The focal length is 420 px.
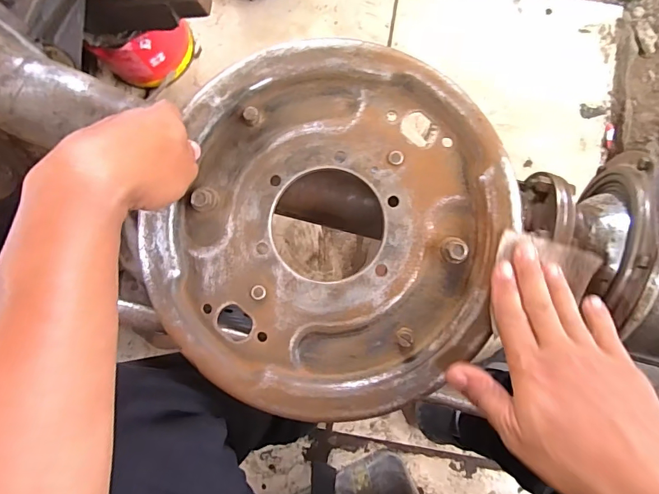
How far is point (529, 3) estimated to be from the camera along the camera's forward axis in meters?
0.731

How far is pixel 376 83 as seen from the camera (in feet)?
1.126

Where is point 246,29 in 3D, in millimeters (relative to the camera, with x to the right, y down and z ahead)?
(-149, -387, 738)

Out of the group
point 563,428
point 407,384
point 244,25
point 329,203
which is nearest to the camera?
point 563,428

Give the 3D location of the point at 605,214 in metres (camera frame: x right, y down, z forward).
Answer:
(0.246, -0.029, 0.377)

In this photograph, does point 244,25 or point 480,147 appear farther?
point 244,25

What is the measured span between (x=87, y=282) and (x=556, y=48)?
81.0 cm

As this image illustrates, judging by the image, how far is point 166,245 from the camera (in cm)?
34.1

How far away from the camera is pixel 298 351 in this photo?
0.347 metres

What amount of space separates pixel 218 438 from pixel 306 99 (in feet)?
0.904

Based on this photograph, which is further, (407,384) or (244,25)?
(244,25)

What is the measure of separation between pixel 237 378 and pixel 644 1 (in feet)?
3.028

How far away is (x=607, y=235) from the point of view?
36.7cm

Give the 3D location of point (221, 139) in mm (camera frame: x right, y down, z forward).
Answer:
(-91, -90, 352)

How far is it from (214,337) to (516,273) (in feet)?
0.788

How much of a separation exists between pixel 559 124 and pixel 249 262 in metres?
0.629

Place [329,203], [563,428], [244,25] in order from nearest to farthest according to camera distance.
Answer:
[563,428] → [329,203] → [244,25]

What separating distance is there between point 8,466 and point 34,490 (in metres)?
0.015

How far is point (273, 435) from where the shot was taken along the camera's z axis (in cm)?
52.6

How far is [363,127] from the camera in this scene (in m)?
0.349

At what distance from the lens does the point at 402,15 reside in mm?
736

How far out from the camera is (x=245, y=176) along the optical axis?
350 mm

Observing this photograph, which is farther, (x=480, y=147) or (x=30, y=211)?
(x=480, y=147)
